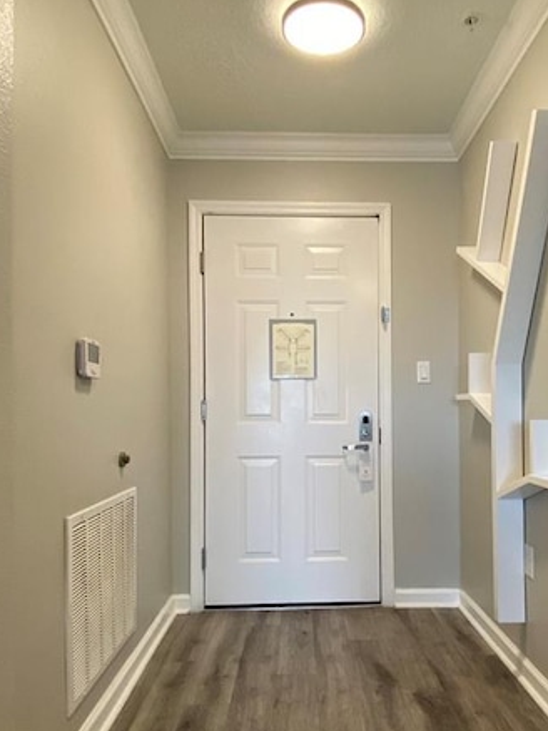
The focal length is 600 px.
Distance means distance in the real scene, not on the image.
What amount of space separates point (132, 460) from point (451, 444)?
1589 mm

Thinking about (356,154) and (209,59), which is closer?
(209,59)

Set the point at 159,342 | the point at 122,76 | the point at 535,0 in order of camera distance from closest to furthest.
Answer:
the point at 535,0
the point at 122,76
the point at 159,342

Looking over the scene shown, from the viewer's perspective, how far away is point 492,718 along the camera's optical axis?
1.79 meters

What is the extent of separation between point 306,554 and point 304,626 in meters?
0.38

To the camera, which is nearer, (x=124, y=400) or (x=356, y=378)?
(x=124, y=400)

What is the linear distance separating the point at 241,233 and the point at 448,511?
176 centimetres

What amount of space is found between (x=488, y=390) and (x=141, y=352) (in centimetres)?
143

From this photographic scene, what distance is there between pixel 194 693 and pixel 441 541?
4.76 ft

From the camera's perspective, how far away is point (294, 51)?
2354mm

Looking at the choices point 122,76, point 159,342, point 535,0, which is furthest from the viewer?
point 159,342

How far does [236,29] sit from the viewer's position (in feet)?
7.37

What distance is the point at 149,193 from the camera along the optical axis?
2.73 meters

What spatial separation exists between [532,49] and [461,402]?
150 centimetres

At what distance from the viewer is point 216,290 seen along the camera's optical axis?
10.2 feet

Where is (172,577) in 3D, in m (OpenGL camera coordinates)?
(-0.49, -1.06, -2.94)

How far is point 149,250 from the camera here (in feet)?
8.83

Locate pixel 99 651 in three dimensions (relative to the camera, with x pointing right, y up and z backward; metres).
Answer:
(-0.53, -0.88, -1.83)

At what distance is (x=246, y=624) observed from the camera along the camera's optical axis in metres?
2.74

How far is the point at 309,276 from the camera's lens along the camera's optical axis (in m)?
3.08

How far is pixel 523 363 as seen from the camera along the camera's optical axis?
2.07 meters

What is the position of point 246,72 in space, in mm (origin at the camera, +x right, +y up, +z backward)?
(-96, 1162, -2534)

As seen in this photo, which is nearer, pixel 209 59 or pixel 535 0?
pixel 535 0
